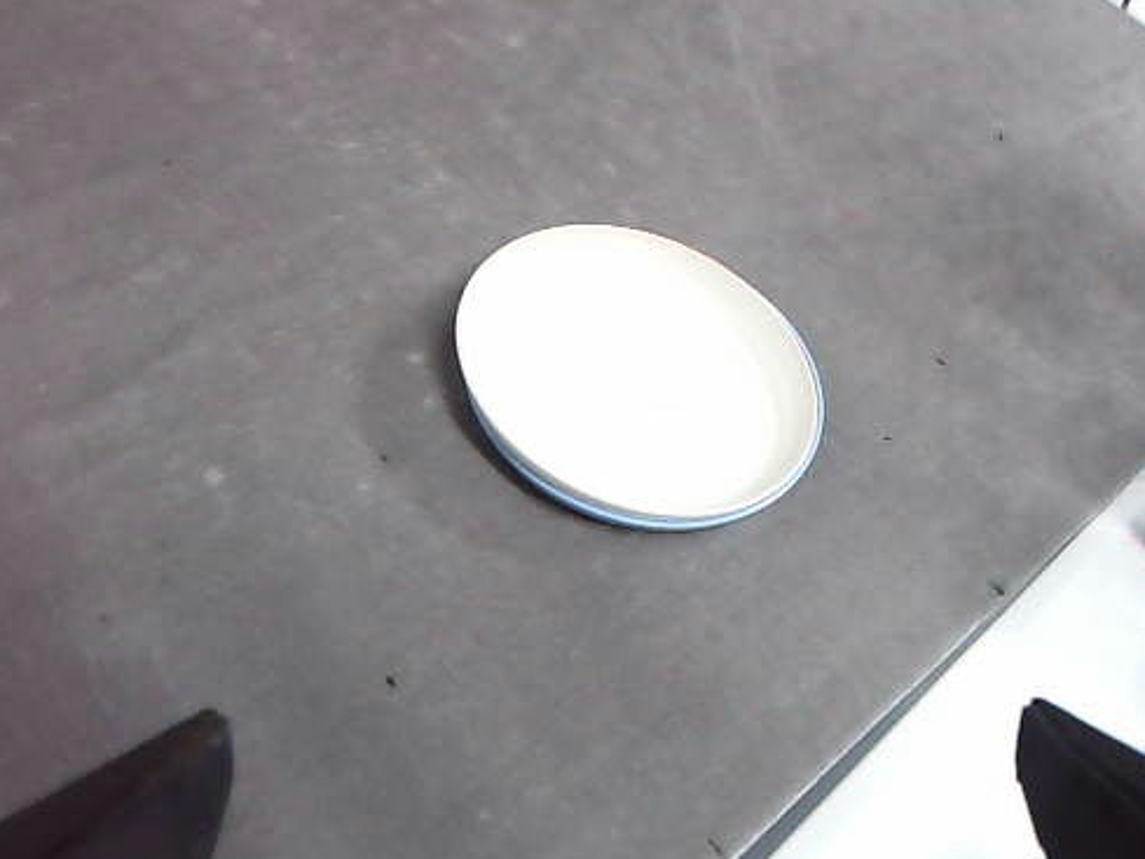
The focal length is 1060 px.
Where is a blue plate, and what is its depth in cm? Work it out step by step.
Location: (804, 462)
Edge pixels: (461, 293), (808, 467)
Size in the image = √((808 - 461)² + (467 - 293)²) = 388 px
Physical size ≈ 20.3 cm
Depth = focal length × physical size / size in the image = 1060 × 20.3 / 388 = 55.5 cm
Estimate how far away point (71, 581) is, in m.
0.46
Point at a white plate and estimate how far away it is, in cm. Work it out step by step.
Location: (635, 373)
Edge pixels: (453, 325), (821, 435)
Size in the image = √((821 - 453)² + (435 - 325)²) = 384 px
Physical size ≈ 20.2 cm
Depth = focal length × physical size / size in the image = 1060 × 20.2 / 384 = 55.8 cm
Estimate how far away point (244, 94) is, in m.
0.67
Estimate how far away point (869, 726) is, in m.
0.51
